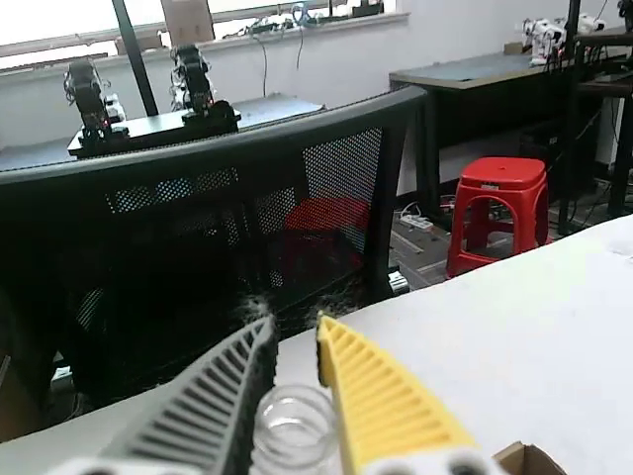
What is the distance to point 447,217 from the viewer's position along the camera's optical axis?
2.50 meters

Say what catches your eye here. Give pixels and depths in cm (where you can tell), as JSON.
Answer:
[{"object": "black mesh chair", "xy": [198, 247]}, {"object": "red stool", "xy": [504, 203], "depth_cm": 174.1}, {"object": "clear bottle", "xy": [291, 427]}]

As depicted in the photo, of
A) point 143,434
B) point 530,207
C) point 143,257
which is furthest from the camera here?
point 530,207

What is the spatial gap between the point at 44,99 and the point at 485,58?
219.5 cm

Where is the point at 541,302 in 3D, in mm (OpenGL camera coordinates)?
(218, -62, -437)

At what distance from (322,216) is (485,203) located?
147.5 cm

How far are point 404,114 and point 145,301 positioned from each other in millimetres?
369

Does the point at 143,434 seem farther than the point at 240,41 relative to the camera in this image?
No

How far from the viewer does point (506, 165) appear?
188.8 cm

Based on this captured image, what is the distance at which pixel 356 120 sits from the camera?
0.44 meters

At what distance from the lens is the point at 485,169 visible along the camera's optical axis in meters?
1.89

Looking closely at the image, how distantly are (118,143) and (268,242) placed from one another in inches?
28.94

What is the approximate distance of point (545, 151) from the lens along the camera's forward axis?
2431mm

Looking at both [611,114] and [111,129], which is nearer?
[111,129]

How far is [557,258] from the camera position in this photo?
19.69 inches

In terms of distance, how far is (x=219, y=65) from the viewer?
2.15 metres

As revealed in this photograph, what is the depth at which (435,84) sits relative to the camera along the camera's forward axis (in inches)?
84.01

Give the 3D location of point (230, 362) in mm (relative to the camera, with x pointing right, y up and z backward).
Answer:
(-20, -29, -105)
